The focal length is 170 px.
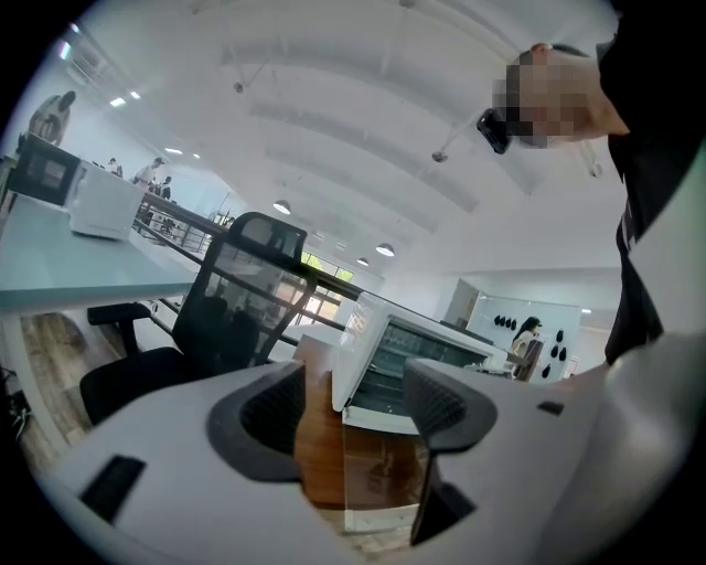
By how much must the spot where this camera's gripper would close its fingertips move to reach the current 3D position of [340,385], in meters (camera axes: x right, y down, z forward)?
(-0.040, 0.183, 0.232)

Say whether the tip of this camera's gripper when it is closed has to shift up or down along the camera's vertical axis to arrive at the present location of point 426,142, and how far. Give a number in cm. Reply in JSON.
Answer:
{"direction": "up", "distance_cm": 258.2}

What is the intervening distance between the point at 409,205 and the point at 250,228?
178.55 inches

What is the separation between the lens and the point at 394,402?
0.389 m

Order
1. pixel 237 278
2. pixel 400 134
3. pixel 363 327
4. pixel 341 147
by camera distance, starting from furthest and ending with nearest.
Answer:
pixel 341 147
pixel 400 134
pixel 237 278
pixel 363 327

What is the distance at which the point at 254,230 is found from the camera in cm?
65.1

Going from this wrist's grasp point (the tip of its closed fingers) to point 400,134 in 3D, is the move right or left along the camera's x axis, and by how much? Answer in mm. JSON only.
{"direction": "right", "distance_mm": 854}

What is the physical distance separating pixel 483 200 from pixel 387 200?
2495 millimetres

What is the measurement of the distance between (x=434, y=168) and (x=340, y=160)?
89.82 inches

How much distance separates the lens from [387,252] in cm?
466.2

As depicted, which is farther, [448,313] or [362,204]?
[362,204]

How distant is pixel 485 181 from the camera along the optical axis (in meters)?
2.436

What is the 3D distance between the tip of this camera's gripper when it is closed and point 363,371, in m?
0.252

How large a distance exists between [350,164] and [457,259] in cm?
347.5

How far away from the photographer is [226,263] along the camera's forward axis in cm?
61.6

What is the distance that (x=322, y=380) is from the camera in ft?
1.383

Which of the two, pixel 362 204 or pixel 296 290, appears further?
pixel 362 204

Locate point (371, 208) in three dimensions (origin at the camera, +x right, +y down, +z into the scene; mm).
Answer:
(541, -2368, 5036)

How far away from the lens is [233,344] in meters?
0.565

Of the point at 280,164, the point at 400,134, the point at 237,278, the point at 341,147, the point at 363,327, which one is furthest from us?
the point at 280,164

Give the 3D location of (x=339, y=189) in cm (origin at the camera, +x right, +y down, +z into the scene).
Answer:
(-46.5, -287.1, 473.7)

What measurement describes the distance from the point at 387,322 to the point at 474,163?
360.4cm

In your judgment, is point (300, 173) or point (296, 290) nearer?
point (296, 290)

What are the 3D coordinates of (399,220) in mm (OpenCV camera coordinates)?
(1447, -1965, 4996)

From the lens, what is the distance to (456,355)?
0.455m

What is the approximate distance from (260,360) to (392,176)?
4.324 meters

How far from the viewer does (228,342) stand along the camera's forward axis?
563 mm
